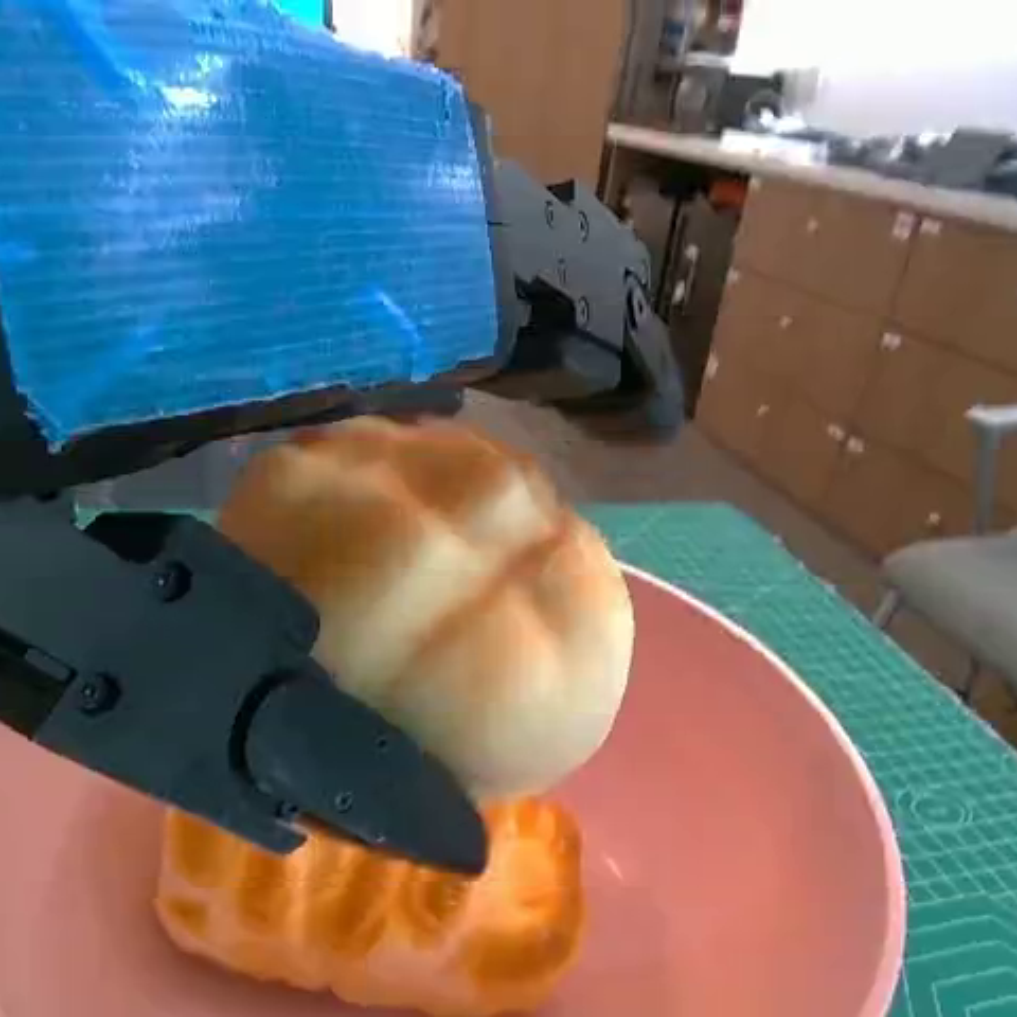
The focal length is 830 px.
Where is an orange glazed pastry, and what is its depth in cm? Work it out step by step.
Position in the image: (365, 914)
Endpoints: (160, 920), (586, 905)
Size in pixels = sqrt((586 - 160)^2 + (920 - 905)^2) = 426 px
True size: about 10.1 cm
Distance = focal length * true size / size in pixels = 830 * 10.1 / 426 = 19.7 cm
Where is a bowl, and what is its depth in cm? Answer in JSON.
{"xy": [757, 850], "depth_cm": 21.7}
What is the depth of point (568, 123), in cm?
318.8
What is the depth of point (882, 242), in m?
2.041
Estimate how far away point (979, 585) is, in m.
1.163
